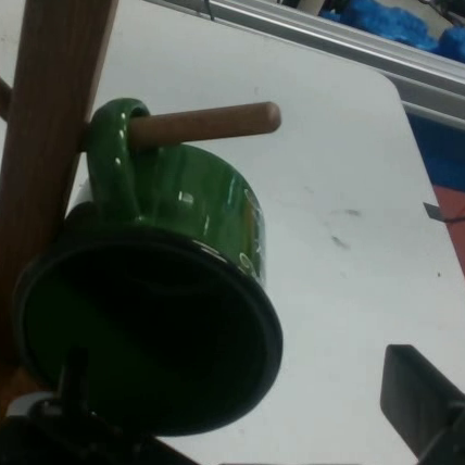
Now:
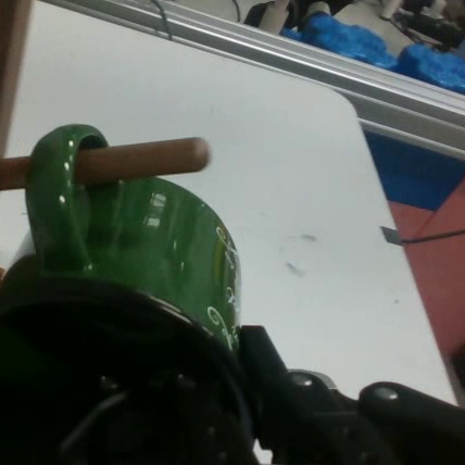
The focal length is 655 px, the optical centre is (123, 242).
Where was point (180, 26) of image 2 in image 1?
[223, 8]
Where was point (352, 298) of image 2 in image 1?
[395, 270]
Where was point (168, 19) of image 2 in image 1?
[210, 0]
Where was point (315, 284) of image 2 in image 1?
[359, 256]
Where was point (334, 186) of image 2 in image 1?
[377, 164]
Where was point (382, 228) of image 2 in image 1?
[425, 204]
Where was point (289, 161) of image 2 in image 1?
[333, 139]
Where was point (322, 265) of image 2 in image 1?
[365, 239]
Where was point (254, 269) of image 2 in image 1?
[300, 242]
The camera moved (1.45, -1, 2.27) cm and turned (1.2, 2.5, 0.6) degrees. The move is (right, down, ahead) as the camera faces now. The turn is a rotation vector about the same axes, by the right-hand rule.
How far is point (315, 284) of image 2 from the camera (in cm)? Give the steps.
In image 1: (359, 256)
Lens distortion: small
Without the rotation = (359, 256) rotated by (-1.2, -2.5, -0.6) degrees = (328, 267)
Parallax in y = 267 - 284 = -17 px
Pixels from centre = 267 - 242 = 25 px
Depth = (focal length * move down - pixels from centre * move ahead) / parallax = (655 * (-1) - 25 * 2.27) / (-17) = (-655 - 56.75) / (-17) = -711.75 / (-17) = 41.9 cm
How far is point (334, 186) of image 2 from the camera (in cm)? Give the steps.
In image 1: (377, 164)
Lens distortion: small
Without the rotation = (377, 164) rotated by (-1.2, -2.5, -0.6) degrees = (343, 177)
Parallax in x = 343 - 334 = 9 px, too small to triangulate
Depth by eye ≈ 51.8 cm
